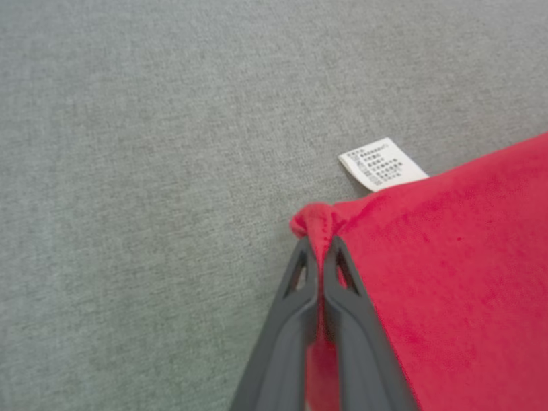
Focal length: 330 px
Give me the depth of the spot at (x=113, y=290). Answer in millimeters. 117 mm
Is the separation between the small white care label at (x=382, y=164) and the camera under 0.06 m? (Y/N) N
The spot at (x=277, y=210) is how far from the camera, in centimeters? 12.6 cm
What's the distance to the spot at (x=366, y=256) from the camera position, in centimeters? 11.3 cm
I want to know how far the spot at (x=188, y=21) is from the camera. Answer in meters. 0.165 m
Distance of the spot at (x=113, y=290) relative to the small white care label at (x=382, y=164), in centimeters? 10.9 cm
